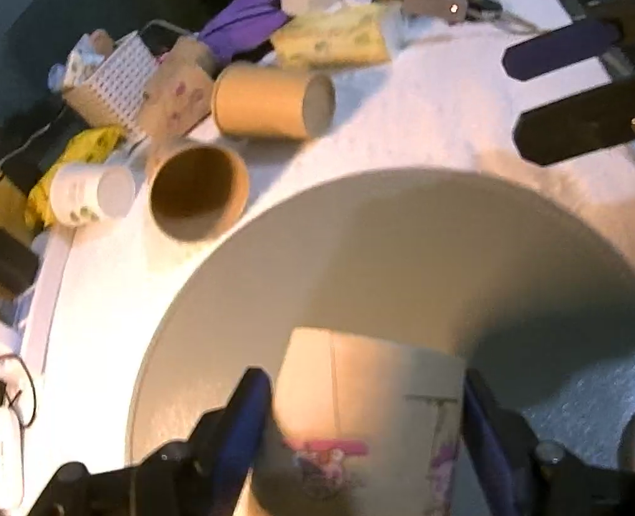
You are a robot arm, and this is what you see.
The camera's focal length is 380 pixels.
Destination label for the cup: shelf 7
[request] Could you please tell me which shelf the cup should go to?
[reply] Shelf 7
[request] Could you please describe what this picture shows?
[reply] A gripper holds a pale printed cup over a large round grey surface on a white table, with paper cups, a woven-look basket, packets and other items around it.
[request] Depth of the spot at 424,266 from the viewer?
[reply] approx. 0.20 m
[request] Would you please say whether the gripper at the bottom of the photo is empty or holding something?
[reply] It is holding something between its two fingers.
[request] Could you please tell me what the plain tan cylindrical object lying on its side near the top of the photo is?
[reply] A paper cup
[request] Does pixel 538,95 sit beyond the 0.1 m mark from the camera? Return a boolean.
[reply] true
[request] checking depth order, the flowered paper cup at 354,478 or the white worktop at 424,91 nearer the camera?
[reply] the flowered paper cup
